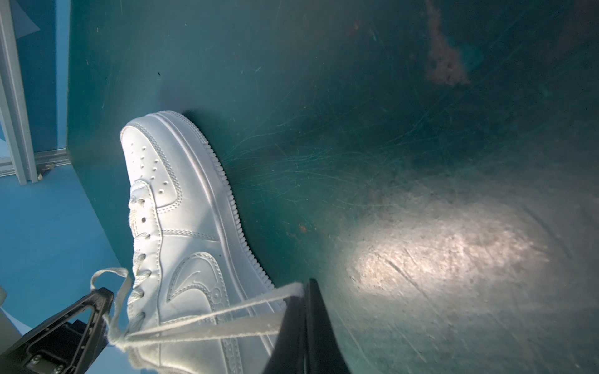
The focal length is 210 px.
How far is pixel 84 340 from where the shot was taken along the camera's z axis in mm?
211

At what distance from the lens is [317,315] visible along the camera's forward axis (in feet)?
0.234

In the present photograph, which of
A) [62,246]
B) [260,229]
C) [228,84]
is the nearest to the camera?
[228,84]

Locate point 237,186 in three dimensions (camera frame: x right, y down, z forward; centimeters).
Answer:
(-6.3, 1.4, 20.9)

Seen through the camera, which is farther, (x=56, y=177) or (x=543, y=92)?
(x=56, y=177)

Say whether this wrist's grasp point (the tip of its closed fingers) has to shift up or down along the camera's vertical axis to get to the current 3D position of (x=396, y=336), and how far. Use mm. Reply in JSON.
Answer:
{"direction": "down", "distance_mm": 62}

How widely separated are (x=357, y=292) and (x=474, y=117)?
0.436 feet

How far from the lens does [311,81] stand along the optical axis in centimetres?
14.0

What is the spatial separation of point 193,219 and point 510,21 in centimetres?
22.4

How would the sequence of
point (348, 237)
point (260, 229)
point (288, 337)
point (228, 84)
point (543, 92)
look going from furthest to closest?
point (260, 229) > point (228, 84) > point (348, 237) > point (543, 92) > point (288, 337)

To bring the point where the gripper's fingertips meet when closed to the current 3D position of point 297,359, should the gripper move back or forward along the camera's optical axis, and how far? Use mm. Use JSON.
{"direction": "back", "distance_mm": 35}

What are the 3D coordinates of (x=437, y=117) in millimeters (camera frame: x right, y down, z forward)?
(70, -26, 107)

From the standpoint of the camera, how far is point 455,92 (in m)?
0.101

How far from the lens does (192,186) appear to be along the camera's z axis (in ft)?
0.613

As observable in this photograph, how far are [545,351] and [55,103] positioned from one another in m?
0.777

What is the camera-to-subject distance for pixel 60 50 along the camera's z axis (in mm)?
373

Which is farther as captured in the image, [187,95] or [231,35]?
[187,95]

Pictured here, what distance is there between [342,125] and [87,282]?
785 millimetres

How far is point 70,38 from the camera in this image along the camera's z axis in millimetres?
359

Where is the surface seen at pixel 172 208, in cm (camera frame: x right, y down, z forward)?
(-10.7, 3.0, 17.5)

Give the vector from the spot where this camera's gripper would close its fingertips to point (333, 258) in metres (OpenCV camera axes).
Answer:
(0.027, 0.015, 0.072)

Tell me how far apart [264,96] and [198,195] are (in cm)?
10.1

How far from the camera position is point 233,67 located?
17.4 cm

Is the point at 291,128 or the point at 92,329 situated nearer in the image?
the point at 291,128

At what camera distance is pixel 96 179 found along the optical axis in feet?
1.614

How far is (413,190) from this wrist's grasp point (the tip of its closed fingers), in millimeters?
82

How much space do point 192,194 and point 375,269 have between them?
160 mm
